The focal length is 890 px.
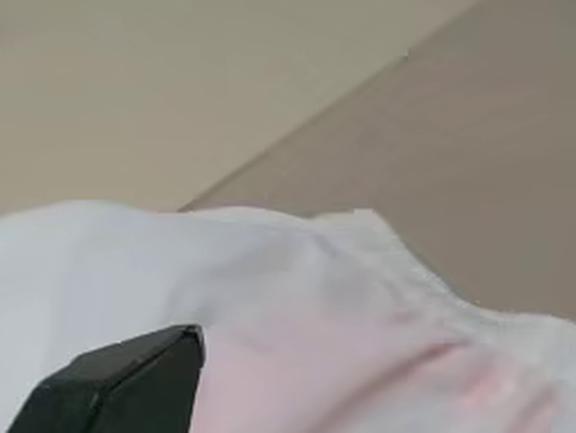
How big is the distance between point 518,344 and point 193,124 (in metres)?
0.225

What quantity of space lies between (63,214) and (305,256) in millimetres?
92

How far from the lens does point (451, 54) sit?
0.539m

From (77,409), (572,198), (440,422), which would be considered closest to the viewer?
(77,409)

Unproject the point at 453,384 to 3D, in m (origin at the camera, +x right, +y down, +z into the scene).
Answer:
(0.053, 0.054, 0.278)

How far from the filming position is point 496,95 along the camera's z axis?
0.494 metres

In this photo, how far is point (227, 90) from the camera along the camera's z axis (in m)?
0.492

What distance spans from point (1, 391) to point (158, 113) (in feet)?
0.740

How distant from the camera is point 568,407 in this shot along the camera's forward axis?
26.9cm

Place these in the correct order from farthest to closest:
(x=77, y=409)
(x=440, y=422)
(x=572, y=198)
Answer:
1. (x=572, y=198)
2. (x=440, y=422)
3. (x=77, y=409)

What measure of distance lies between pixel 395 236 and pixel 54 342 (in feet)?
0.432

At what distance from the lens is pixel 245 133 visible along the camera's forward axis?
45.2cm

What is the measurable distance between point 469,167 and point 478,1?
0.239 meters

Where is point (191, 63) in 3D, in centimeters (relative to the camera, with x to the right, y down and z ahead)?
(-5.3, -8.5, 52.2)

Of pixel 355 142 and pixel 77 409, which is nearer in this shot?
pixel 77 409

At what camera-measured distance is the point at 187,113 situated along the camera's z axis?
1.544 ft

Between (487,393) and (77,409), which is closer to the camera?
(77,409)

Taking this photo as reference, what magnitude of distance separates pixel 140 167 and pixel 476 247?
16.1 centimetres

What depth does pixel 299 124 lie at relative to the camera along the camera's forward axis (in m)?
0.460

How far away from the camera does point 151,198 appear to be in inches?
15.79

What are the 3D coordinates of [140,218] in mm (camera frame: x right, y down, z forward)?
(-53, 2, 330)

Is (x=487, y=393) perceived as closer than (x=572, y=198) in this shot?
Yes

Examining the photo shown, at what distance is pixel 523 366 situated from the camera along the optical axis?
11.22 inches
